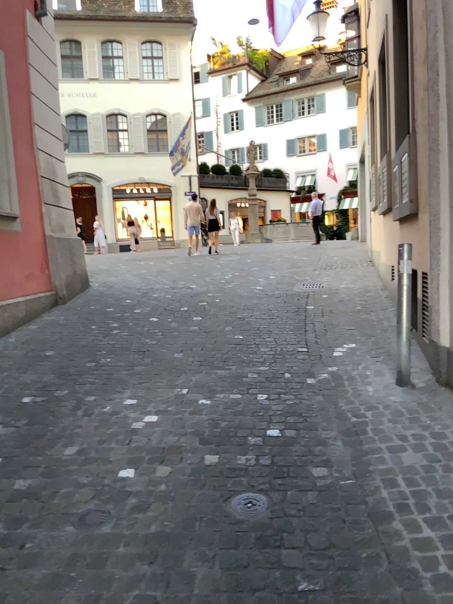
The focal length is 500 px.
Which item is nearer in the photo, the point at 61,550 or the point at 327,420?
the point at 61,550

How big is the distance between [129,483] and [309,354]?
7.90 feet

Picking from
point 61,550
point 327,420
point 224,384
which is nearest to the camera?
point 61,550

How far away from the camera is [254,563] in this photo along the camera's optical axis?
2.02 m

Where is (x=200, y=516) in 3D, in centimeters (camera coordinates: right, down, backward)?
(-12, 104, -235)

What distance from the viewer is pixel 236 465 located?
279 centimetres

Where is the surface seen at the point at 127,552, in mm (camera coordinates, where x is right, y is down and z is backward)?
(-417, 1091, -2129)

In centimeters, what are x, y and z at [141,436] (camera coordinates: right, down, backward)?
(-53, 89, -316)

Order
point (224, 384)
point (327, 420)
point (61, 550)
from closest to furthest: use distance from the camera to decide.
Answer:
point (61, 550), point (327, 420), point (224, 384)

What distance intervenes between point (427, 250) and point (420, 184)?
2.02 feet

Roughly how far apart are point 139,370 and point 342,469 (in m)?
2.21

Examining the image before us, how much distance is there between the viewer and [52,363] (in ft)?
15.4

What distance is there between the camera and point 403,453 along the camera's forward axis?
9.18 ft

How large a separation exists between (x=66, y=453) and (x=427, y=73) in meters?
3.66

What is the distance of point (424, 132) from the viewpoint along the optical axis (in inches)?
158

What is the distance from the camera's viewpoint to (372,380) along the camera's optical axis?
3.89 metres

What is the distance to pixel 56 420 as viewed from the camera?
3.46 m

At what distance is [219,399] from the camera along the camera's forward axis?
12.2ft

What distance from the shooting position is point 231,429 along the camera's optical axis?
321cm

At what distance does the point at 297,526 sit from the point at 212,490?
50cm

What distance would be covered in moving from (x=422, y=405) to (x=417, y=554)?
147 centimetres

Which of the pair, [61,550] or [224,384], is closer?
[61,550]
